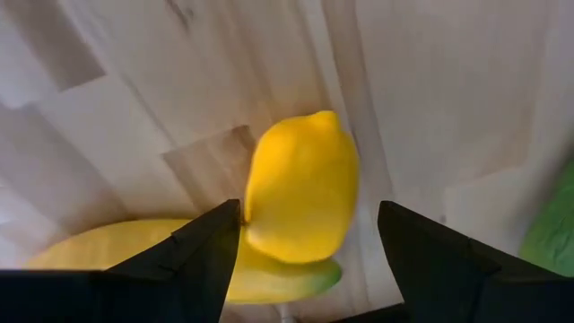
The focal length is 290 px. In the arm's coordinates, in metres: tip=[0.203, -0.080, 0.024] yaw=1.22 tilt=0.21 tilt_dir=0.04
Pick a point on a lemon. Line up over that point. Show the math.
Lemon: pixel (300, 197)
Where the gripper would land: (314, 208)
Offset right in the image ≈ -0.005 m
Offset up in the image ≈ 0.005 m
Image right, in the arm's axes = (cos(yaw), sin(yaw)) = (cos(1.22), sin(1.22)) = (0.344, 0.939)
Image up, in the arm's axes = (-sin(yaw), cos(yaw)) = (-0.939, 0.344)
Move = offset right * image right + offset up * image up = -0.005 * (0.344, 0.939) + 0.005 * (-0.939, 0.344) = (-0.006, -0.003) m
Goal = tip + move = (0.203, -0.080) + (-0.006, -0.003) = (0.197, -0.083) m
Distance to move = sqrt((-0.006)^2 + (-0.003)^2) = 0.007 m
Already lined up (within 0.02 m)? 0.007 < 0.02, so yes
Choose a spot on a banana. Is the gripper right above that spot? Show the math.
Banana: pixel (126, 247)
Where the gripper would land: (314, 208)
Offset right in the image ≈ -0.085 m
Offset up in the image ≈ -0.029 m
Image right, in the arm's axes = (cos(yaw), sin(yaw)) = (cos(1.22), sin(1.22)) = (0.344, 0.939)
Image up, in the arm's axes = (-sin(yaw), cos(yaw)) = (-0.939, 0.344)
Move = offset right * image right + offset up * image up = -0.085 * (0.344, 0.939) + (-0.029) * (-0.939, 0.344) = (-0.002, -0.090) m
Goal = tip + move = (0.203, -0.080) + (-0.002, -0.090) = (0.201, -0.170) m
Distance to move = sqrt((-0.002)^2 + (-0.090)^2) = 0.090 m
Lined up (within 0.02 m)? 0.090 >= 0.02, so no
